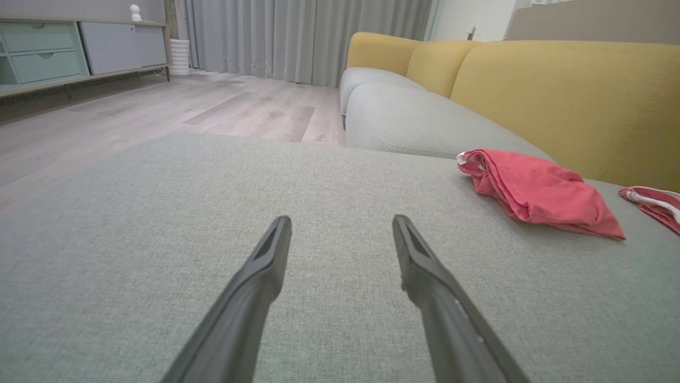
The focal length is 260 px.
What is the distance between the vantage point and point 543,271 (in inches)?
9.16

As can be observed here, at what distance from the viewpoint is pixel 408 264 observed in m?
0.087

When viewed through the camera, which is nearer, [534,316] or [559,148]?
[534,316]

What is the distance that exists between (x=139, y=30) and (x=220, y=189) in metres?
2.568

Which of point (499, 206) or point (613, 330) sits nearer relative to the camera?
point (613, 330)

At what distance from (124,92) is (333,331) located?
2.601 m

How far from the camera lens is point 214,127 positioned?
1.514 meters

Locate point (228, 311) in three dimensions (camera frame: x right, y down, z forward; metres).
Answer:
(-0.028, 0.027, 0.065)

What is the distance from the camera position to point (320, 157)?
0.393m

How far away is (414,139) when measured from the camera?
2.214 feet

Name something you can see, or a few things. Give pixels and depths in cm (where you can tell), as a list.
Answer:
- wall (79, 9)
- yellow backrest (562, 101): 76.9 cm
- grey seat (133, 223): 22.1 cm
- low cabinet (52, 52)

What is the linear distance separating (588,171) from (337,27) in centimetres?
327.5

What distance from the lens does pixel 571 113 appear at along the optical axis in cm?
73.6

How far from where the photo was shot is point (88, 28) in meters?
1.513

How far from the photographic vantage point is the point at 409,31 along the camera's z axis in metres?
3.146

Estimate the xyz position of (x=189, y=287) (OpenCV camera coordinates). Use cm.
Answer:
(-10.4, 5.7, 17.7)

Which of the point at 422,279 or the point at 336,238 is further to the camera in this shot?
the point at 336,238

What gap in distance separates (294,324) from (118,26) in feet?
8.413
